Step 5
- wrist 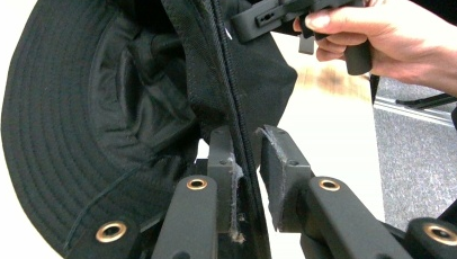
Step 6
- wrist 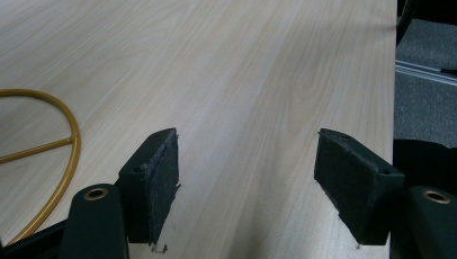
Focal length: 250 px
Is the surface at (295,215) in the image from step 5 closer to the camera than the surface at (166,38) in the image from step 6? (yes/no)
yes
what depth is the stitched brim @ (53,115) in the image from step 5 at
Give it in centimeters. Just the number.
22.6
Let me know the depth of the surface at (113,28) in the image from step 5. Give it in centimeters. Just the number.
27.9
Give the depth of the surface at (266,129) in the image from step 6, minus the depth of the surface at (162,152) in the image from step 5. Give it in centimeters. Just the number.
-3.5
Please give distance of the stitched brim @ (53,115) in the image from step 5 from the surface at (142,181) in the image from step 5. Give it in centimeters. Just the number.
11.1
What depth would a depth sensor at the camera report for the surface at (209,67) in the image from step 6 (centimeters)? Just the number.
23.0
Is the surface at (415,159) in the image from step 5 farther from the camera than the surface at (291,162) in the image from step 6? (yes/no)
yes
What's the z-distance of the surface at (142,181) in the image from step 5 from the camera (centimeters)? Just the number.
20.1
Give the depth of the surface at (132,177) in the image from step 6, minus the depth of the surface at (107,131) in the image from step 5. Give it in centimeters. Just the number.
-16.1
